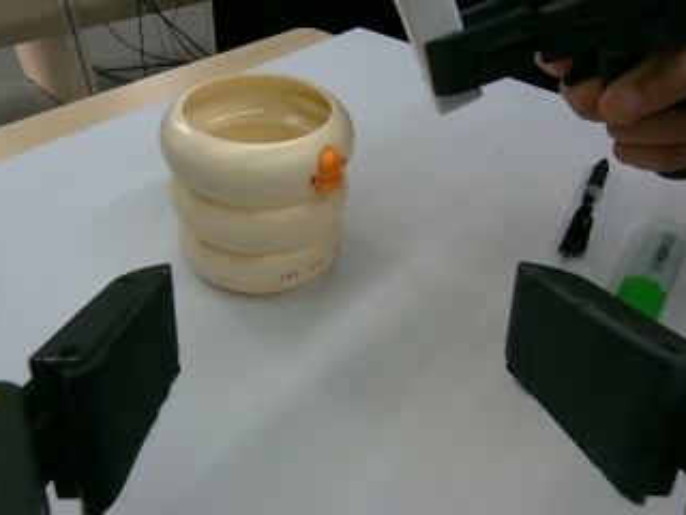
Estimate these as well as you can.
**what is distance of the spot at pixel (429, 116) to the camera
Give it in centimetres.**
45.9 cm

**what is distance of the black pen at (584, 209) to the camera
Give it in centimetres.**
35.4 cm

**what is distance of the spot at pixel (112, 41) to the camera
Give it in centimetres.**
192.3 cm

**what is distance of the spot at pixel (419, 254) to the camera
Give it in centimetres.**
31.6 cm

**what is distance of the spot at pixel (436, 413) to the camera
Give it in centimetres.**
23.3 cm

